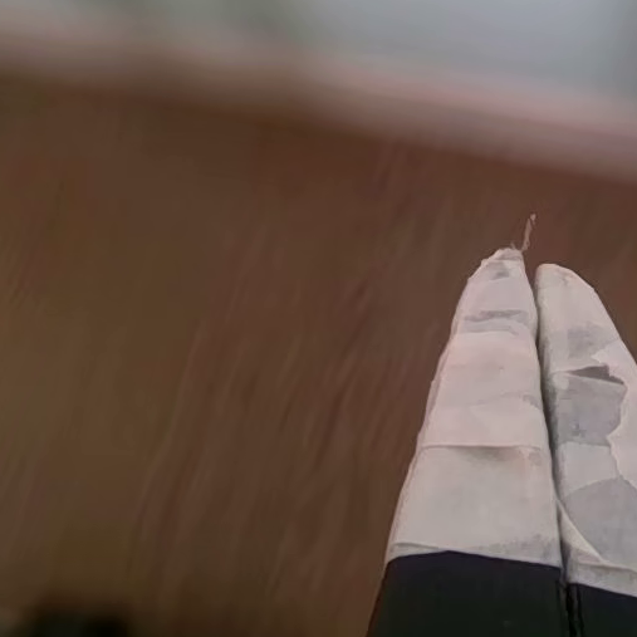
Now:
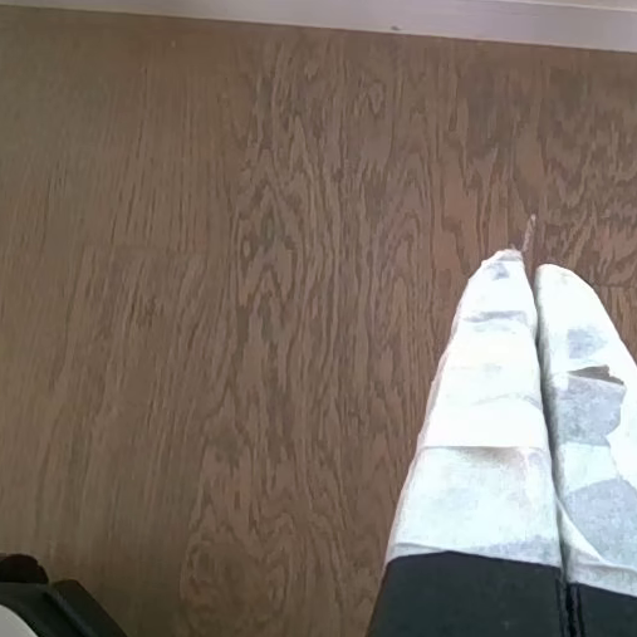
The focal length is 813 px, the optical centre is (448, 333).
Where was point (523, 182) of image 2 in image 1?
[612, 306]
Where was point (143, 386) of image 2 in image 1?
[236, 463]
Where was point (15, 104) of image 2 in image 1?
[149, 185]
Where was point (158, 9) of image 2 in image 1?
[288, 109]
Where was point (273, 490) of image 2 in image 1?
[345, 577]
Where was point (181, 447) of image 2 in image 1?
[264, 526]
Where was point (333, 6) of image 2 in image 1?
[449, 123]
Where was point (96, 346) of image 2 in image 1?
[197, 419]
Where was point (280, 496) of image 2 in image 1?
[351, 584]
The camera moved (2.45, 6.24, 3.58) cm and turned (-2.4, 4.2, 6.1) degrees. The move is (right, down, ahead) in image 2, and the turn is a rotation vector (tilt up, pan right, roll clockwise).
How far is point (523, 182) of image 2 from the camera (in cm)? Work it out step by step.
Match in image 1: (612, 306)
Lens distortion: small
Without the rotation = (612, 306) rotated by (2.4, -4.2, -6.1) degrees = (546, 258)
Parallax in y = 258 - 182 = 76 px
Pixels from centre = 258 - 333 = -75 px
Depth = (focal length * move down - pixels from centre * move ahead) / parallax = (813 * 6.24 - (-75) * 3.58) / 76 = (5073.12 - (-268.5)) / 76 = 5341.62 / 76 = 70.3 cm
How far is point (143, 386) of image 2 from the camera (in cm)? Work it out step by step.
Match in image 1: (236, 463)
Lens distortion: small
Without the rotation = (236, 463) rotated by (2.4, -4.2, -6.1) degrees = (186, 456)
Parallax in y = 456 - 386 = 70 px
Pixels from centre = 456 - 333 = 123 px
Depth = (focal length * move down - pixels from centre * move ahead) / parallax = (813 * 6.24 - 123 * 3.58) / 70 = (5073.12 - 440.34) / 70 = 4632.78 / 70 = 66.2 cm
